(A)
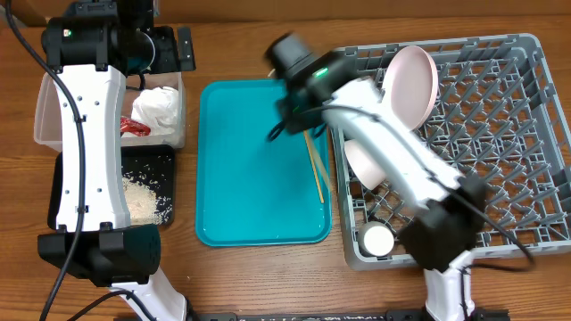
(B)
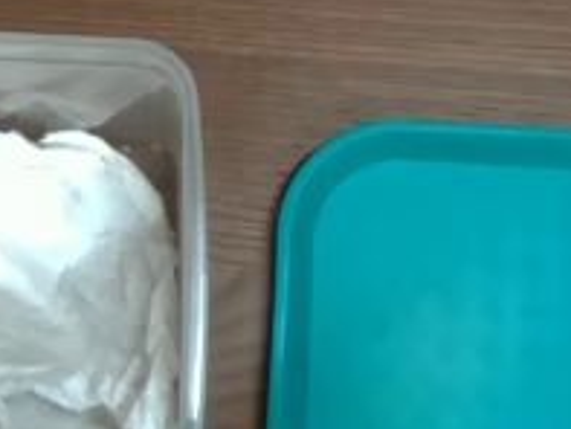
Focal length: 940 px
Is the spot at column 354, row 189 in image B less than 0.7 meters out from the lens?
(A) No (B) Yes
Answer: (B)
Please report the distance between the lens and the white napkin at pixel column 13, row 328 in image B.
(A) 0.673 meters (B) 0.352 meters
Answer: (B)
